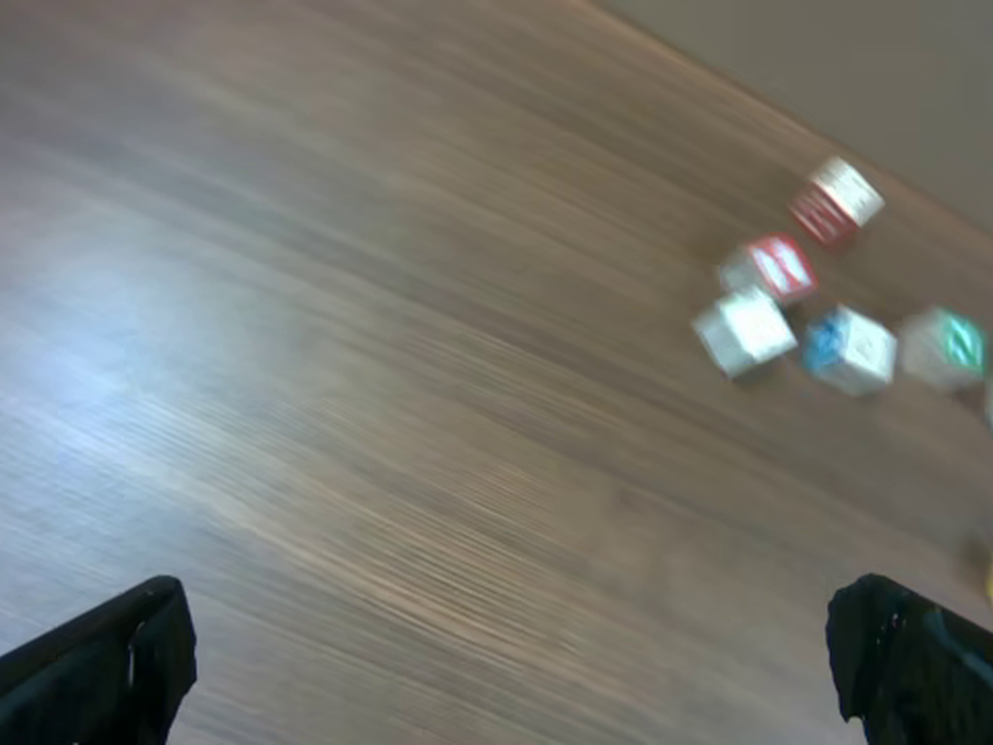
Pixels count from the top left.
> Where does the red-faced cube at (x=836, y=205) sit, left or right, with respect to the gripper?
right
